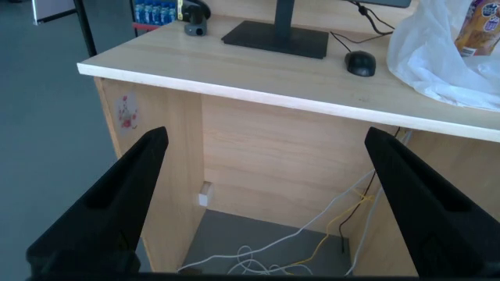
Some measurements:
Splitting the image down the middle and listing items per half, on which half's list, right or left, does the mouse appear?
right
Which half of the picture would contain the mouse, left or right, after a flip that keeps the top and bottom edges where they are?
left
